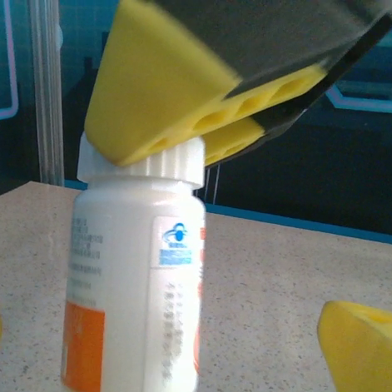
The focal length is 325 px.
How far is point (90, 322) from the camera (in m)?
0.091
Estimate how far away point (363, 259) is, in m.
0.469
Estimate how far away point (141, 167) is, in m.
0.095
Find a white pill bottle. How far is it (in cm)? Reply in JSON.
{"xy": [137, 284], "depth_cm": 9.0}
